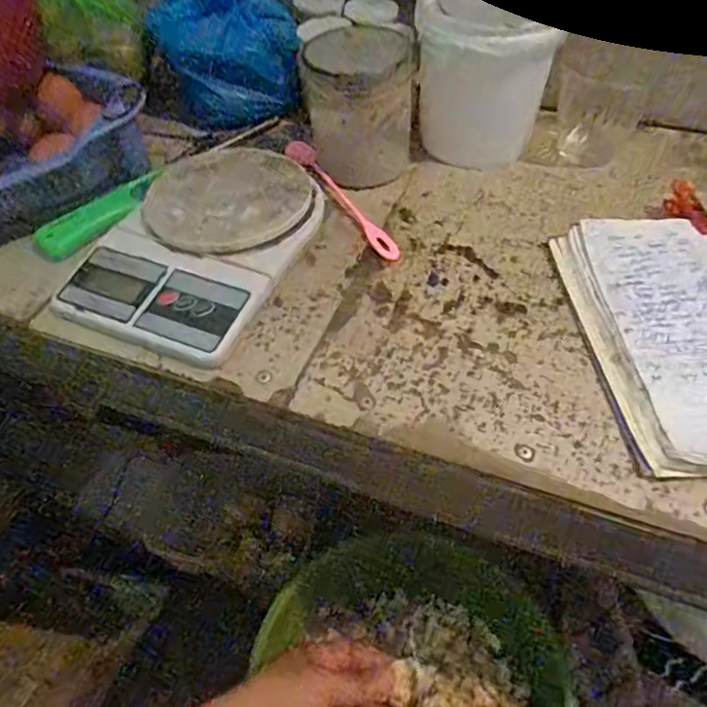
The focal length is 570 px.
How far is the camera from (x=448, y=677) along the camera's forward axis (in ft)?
1.882

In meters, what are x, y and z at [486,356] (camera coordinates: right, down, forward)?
(0.092, 0.002, 0.390)

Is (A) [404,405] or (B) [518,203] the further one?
(B) [518,203]

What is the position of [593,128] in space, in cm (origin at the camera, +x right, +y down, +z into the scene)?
(23.8, -22.2, 56.1)

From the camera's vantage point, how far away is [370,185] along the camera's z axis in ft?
1.683

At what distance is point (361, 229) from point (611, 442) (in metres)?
0.256

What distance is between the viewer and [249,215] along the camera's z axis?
1.453ft

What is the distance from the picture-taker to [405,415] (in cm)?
36.1

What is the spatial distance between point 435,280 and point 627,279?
0.140m

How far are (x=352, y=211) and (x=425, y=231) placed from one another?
6.7 cm

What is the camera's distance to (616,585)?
0.602 m

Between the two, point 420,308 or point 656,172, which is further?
point 656,172

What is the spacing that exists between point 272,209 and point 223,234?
0.045m

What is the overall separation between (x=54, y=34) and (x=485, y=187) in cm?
43.6

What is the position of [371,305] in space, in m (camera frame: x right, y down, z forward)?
(0.014, -0.036, 0.423)

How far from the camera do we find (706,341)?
378 millimetres

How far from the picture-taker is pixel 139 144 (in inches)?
19.92

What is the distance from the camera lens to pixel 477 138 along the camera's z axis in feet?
1.701

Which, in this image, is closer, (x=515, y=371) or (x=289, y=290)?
(x=515, y=371)

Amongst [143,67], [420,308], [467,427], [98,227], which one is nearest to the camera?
[467,427]

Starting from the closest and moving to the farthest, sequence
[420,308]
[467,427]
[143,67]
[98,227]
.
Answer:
[467,427] → [420,308] → [98,227] → [143,67]

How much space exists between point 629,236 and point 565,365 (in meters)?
0.133

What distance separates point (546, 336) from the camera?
39.9 centimetres
